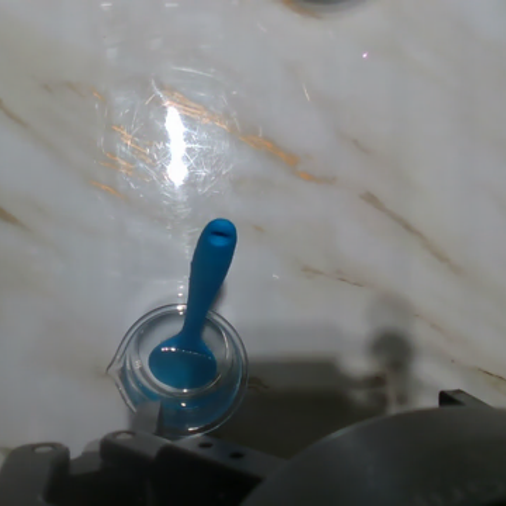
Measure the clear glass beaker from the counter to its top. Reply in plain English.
As it sits, the clear glass beaker is 2 centimeters tall.
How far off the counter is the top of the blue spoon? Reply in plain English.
Measured up from the counter, the highest point of the blue spoon is at 17 centimeters.
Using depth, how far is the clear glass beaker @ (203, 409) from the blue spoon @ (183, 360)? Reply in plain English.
The straight-line distance between the clear glass beaker @ (203, 409) and the blue spoon @ (183, 360) is 4 centimeters.
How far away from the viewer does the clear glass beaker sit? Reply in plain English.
The estimated depth of the clear glass beaker from the camera is 41 centimeters.
